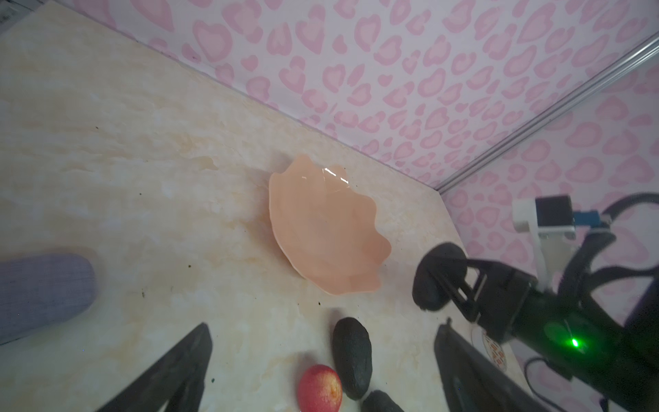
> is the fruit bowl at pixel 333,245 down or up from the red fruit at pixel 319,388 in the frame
up
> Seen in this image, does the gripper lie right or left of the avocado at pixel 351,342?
left
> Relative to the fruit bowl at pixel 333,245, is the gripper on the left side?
yes
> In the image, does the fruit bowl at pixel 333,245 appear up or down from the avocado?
up
